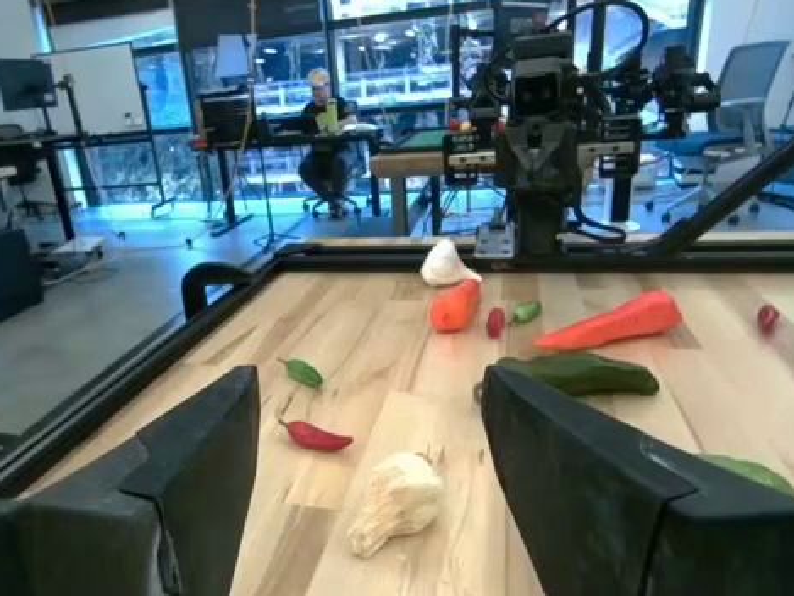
Operator: Width across the whitish garlic bulb @ column 403, row 496, please.
Robot: 5.4 centimetres
Operator: Find which of the whitish garlic bulb @ column 403, row 496 and the carrot @ column 647, row 315 lies farther from the camera.
Robot: the carrot
